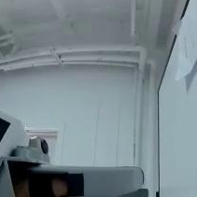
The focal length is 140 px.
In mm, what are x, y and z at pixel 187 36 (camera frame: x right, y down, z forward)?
(204, -168, 308)

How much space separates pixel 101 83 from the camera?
2178 millimetres

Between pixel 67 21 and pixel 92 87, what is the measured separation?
4.046 feet

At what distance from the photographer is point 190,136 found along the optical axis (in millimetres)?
242

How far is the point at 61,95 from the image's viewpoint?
224.9cm

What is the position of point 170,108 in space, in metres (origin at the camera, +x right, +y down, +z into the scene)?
(0.244, 0.028, 0.448)

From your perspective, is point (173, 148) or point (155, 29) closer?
point (173, 148)

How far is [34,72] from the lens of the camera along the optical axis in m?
2.639

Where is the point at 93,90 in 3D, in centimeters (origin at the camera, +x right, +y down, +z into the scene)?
(-6.8, -10.7, 214.8)

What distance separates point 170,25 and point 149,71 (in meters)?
0.885

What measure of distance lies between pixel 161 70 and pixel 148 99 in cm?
58.6

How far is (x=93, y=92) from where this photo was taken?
213.2 centimetres

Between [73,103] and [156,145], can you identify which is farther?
[73,103]

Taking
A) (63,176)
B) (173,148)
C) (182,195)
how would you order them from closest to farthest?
(63,176) < (182,195) < (173,148)

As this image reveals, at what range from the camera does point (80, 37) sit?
2.676m

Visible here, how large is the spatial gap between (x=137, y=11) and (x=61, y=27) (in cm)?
133.2

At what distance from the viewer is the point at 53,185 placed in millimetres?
108

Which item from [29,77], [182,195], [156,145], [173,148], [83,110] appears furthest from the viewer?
[29,77]

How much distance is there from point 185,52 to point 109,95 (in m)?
1.743

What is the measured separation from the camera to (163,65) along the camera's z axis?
83.71 inches

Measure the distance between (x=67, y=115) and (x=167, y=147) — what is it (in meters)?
1.762

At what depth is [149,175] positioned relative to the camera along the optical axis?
1.399 meters

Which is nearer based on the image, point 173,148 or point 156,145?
point 173,148
